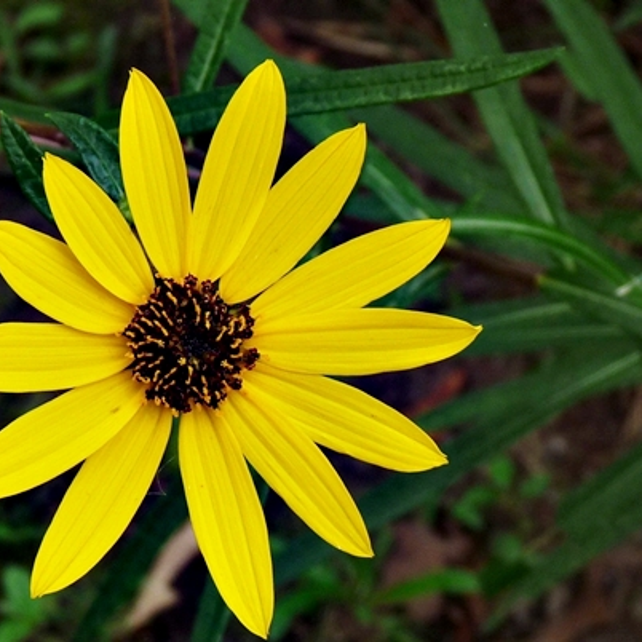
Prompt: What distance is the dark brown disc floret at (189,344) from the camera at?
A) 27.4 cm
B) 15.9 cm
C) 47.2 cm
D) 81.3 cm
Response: B

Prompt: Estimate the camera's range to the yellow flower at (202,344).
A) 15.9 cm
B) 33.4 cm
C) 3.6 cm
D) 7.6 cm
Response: A

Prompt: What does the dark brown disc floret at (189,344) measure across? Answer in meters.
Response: 0.015 m

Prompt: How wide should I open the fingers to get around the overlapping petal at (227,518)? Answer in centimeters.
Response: 0.8 cm

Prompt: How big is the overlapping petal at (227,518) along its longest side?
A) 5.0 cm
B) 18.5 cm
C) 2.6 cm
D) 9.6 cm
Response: C

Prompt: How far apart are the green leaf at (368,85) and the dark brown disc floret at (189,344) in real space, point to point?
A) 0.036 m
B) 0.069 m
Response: A

